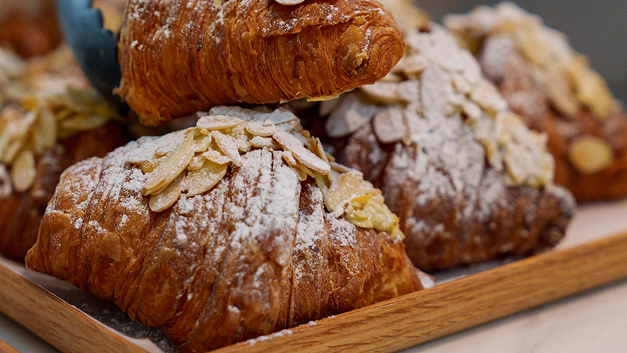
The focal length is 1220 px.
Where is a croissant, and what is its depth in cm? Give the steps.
Location: (248, 19)
Opposite edges: (123, 28), (388, 14)
Apparent size = √((388 − 123)² + (28 − 14)²) = 265 px
True size ≈ 10.3 cm
Depth = focal length × true size ÷ apparent size = 1220 × 10.3 ÷ 265 = 47.4 cm
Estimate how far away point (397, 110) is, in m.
0.52
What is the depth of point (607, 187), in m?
0.61
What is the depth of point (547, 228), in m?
0.53
